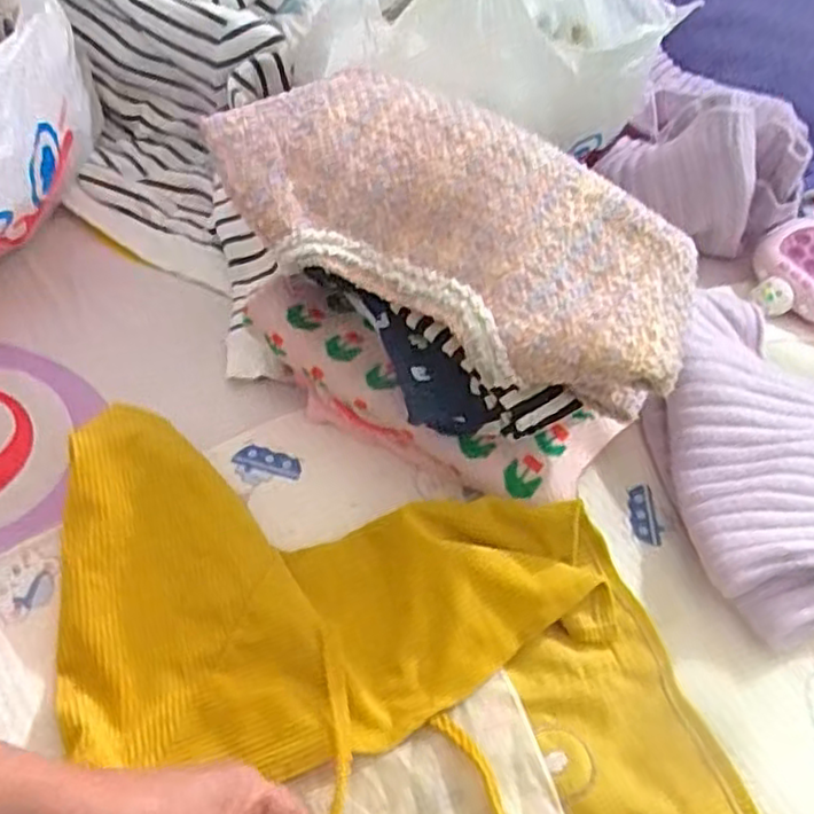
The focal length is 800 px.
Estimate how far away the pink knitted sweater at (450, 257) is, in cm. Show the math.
Opposite edges: (202, 121), (676, 381)
Physical size ≈ 34.5 cm
Apparent size = √((676 − 202)² + (381 − 121)²) = 541 px
Depth = focal length × physical size ÷ apparent size = 800 × 34.5 ÷ 541 = 51.0 cm
